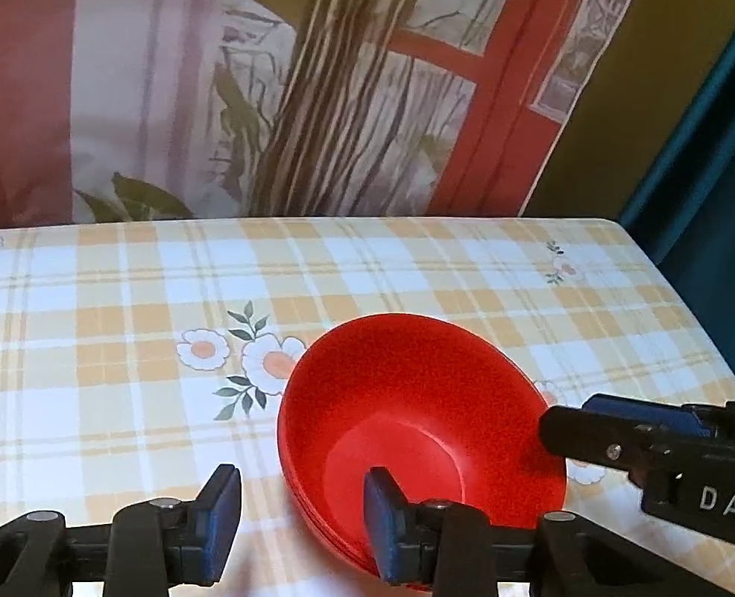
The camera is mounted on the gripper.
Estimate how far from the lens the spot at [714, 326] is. about 47.3 centimetres
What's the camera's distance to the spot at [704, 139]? about 56.2 centimetres
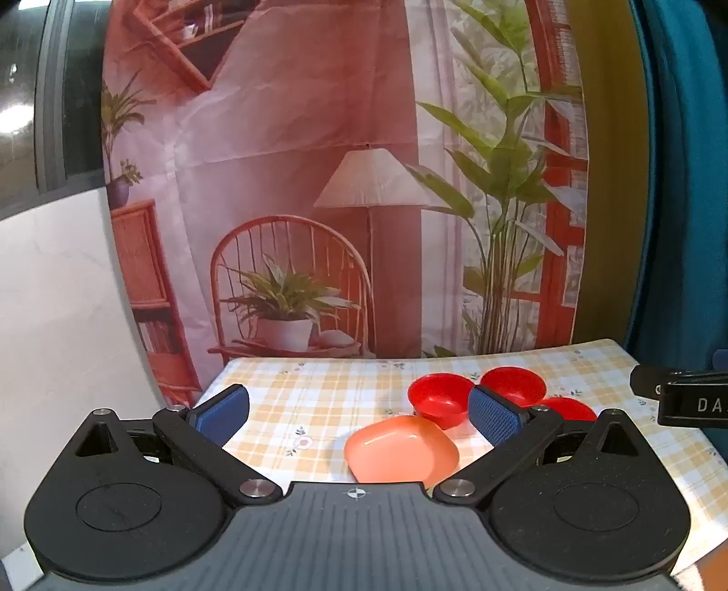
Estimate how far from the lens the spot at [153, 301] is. about 86.4 centimetres
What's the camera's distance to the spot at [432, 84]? about 57.5 centimetres
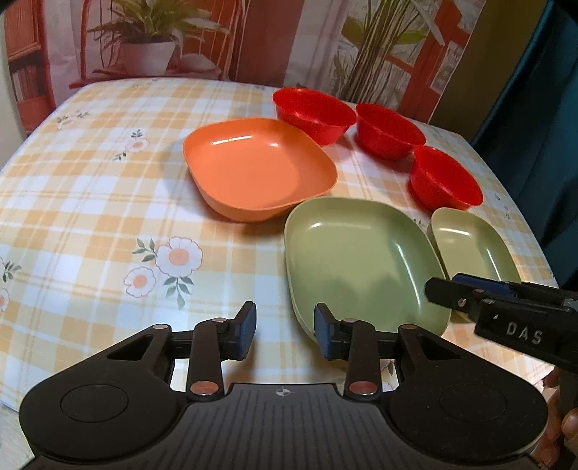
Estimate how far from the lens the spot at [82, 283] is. about 17.8 centimetres
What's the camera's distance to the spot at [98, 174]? about 24.8 centimetres
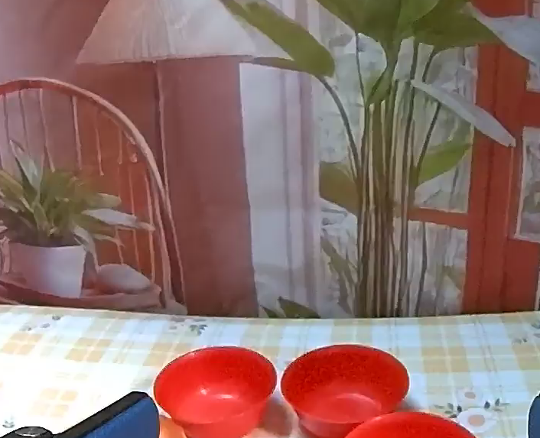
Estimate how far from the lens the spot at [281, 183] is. about 73.8 centimetres
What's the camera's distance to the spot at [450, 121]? about 65.8 centimetres
